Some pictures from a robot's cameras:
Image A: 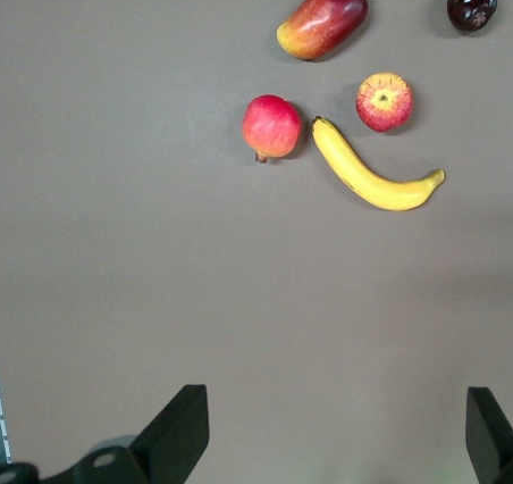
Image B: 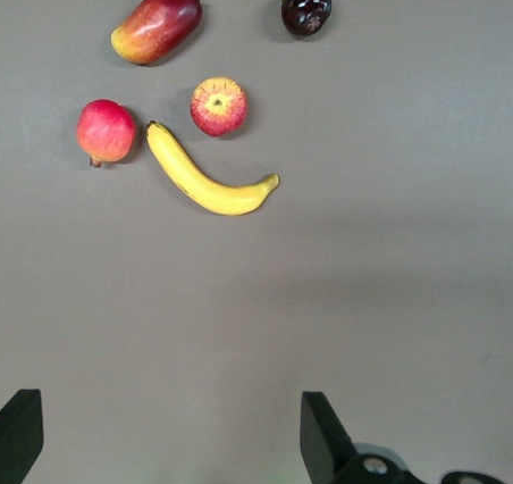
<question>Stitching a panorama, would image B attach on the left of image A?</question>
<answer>no</answer>
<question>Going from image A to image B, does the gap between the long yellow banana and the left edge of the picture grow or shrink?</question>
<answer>shrink</answer>
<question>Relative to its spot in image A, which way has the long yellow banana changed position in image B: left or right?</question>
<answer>left</answer>
